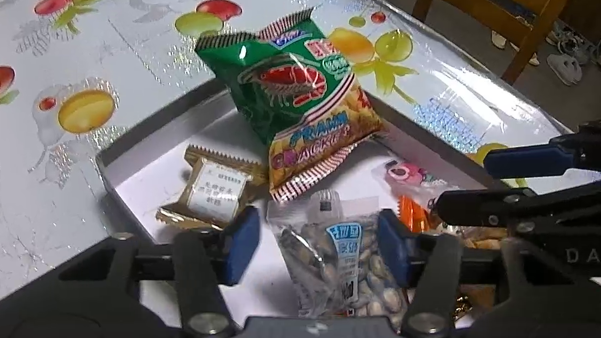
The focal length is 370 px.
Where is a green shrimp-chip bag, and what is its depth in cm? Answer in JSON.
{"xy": [299, 93], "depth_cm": 23.8}
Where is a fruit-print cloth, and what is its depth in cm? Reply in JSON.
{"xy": [31, 75], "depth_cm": 29.0}
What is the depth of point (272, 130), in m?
0.26
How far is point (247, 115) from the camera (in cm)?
27.5
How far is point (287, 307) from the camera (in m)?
0.20
